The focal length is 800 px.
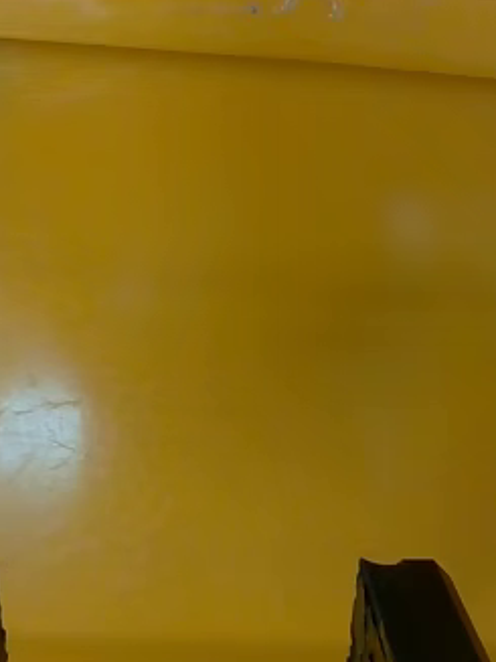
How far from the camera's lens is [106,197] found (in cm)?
22.0

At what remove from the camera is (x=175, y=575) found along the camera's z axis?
0.969 ft

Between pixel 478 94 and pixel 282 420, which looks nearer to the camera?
pixel 478 94

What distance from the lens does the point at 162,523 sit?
0.28 metres

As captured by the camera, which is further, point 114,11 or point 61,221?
point 61,221

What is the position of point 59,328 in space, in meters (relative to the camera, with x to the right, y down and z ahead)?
(-0.057, -0.001, 0.240)

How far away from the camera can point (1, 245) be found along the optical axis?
224mm

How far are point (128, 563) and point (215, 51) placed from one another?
20.2 cm

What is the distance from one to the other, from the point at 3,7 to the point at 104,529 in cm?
19.3

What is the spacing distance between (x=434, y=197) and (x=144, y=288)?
0.290ft

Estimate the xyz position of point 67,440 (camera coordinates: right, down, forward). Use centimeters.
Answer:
(-5.8, 3.5, 26.1)

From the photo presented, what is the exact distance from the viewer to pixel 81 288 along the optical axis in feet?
0.77

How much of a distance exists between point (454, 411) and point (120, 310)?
0.12 m

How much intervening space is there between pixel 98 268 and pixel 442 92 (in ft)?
0.36

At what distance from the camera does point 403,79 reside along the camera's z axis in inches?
8.37

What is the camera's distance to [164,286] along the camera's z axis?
236 millimetres

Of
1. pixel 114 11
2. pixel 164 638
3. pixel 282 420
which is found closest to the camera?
pixel 114 11

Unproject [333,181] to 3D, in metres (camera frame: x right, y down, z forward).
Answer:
(0.024, -0.043, 0.225)

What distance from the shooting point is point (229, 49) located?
0.468 feet

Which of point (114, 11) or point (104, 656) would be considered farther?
point (104, 656)

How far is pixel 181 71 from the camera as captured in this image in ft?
0.67

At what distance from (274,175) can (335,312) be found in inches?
1.94

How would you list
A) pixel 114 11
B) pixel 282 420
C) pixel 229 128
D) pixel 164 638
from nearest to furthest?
pixel 114 11
pixel 229 128
pixel 282 420
pixel 164 638
